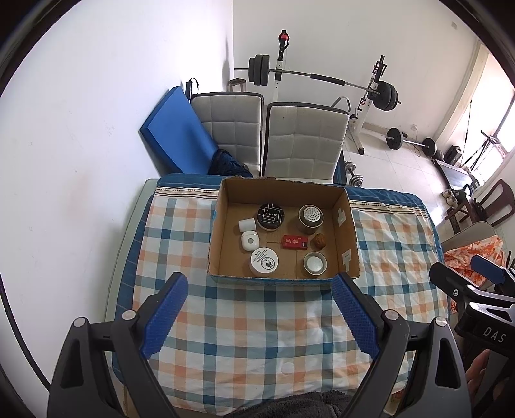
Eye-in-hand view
The perforated steel strainer cup located at column 310, row 215 measures three inches across.
